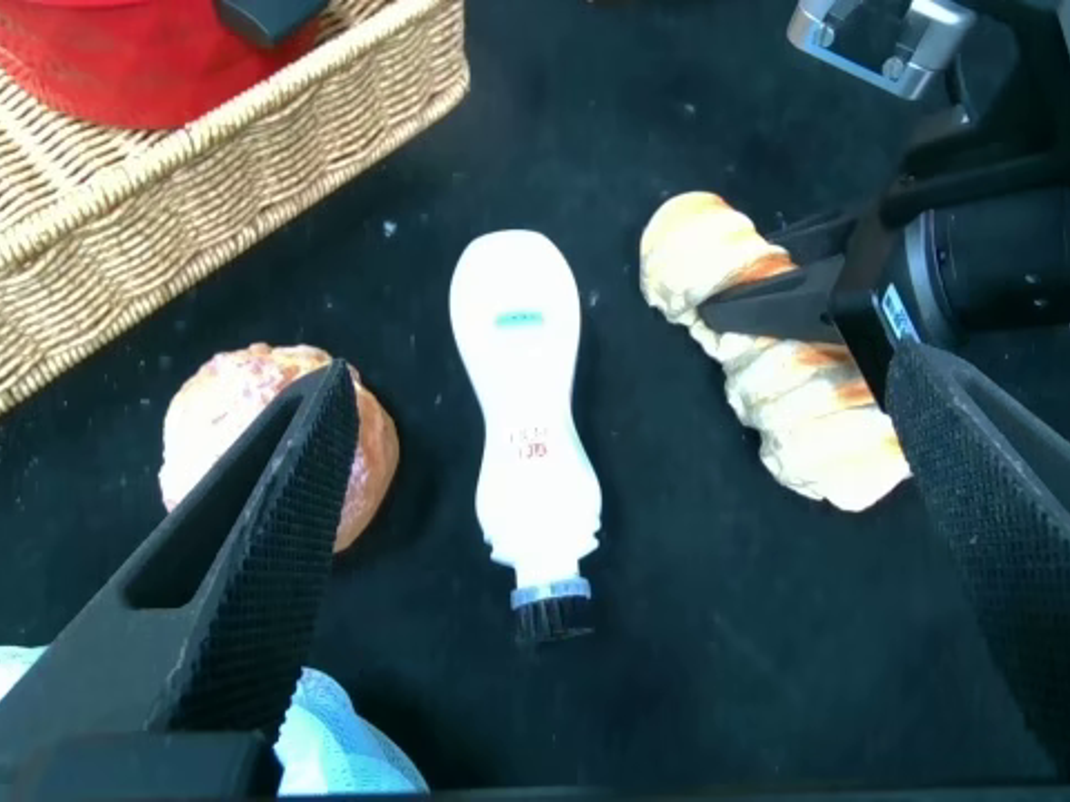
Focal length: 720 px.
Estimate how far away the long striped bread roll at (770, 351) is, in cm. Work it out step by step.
Real size ≈ 14.1 cm
Edges: (664, 203), (877, 500)
Size in the image = √((877 − 664)² + (500 − 203)²) = 365 px
Depth = focal length × real size / size in the image = 720 × 14.1 / 365 = 27.8 cm
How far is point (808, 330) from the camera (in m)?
0.246
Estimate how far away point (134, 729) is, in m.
0.061
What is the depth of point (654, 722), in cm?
24.5
